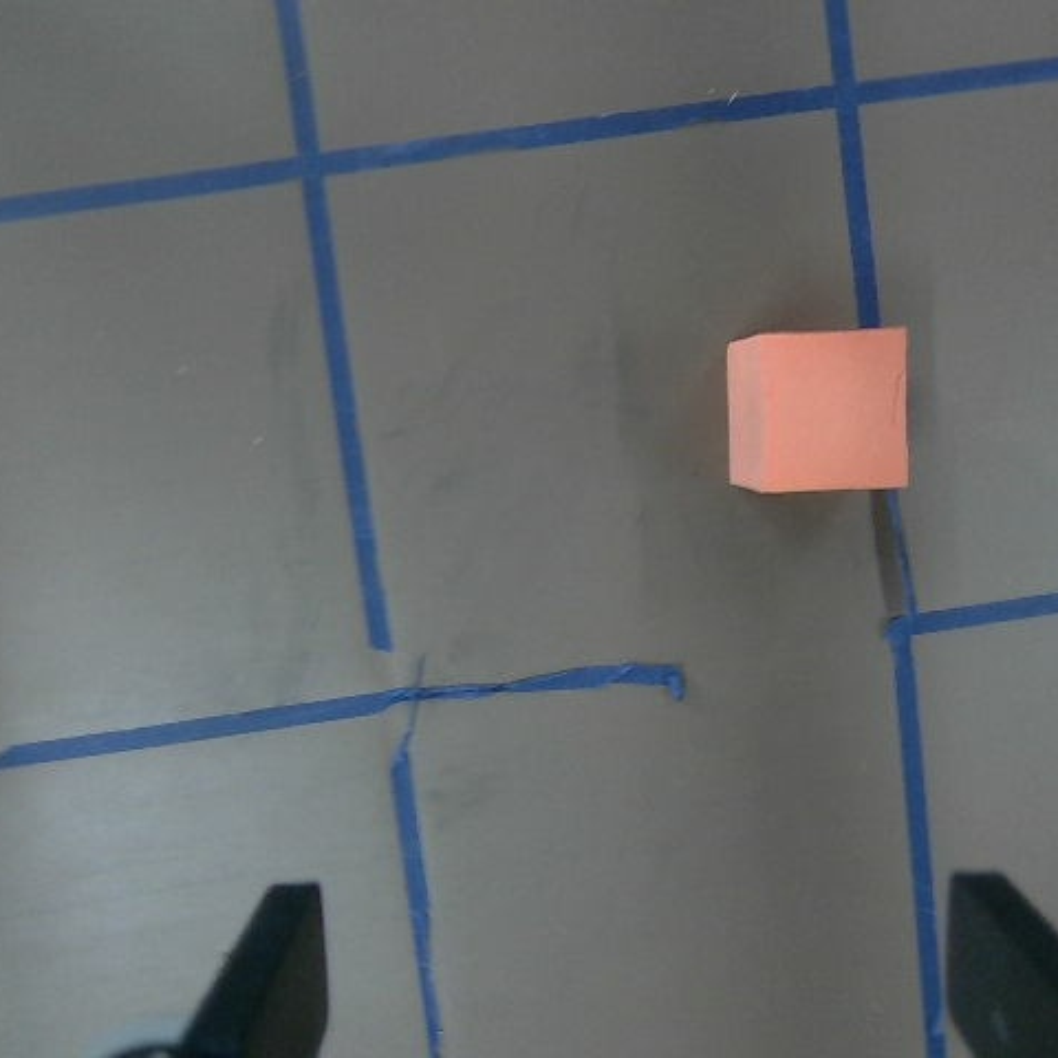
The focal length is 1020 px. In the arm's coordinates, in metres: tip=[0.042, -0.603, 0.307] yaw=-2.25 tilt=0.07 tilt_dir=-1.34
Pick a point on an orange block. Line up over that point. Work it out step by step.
Orange block: at (816, 397)
Spot straight below the gripper: (554, 628)
Error right in the picture ≈ 0.104 m
Error up in the picture ≈ 0.098 m
Picture right, in the arm's axes = (cos(yaw), sin(yaw)) = (cos(-2.25), sin(-2.25)) = (-0.628, -0.778)
Picture up, in the arm's axes = (-sin(yaw), cos(yaw)) = (0.778, -0.628)
Move = error right × picture right + error up × picture up = 0.104 × (-0.628, -0.778) + 0.098 × (0.778, -0.628) = (0.011, -0.142) m
Goal = tip + move = (0.042, -0.603) + (0.011, -0.142) = (0.053, -0.745) m
Length of the move = √(0.011² + (-0.142)²) = 0.142 m
Lined up before the move (within 0.02 m)? 0.142 ≥ 0.02, so no
